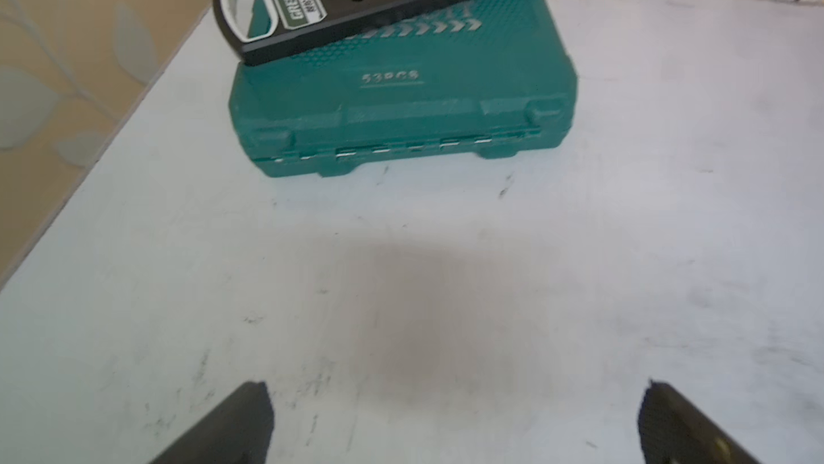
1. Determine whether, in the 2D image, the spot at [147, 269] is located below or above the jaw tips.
above
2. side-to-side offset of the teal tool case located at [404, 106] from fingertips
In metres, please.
0.036 m left
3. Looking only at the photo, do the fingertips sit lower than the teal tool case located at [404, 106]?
yes
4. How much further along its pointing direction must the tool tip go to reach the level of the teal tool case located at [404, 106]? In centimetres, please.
19.9 cm
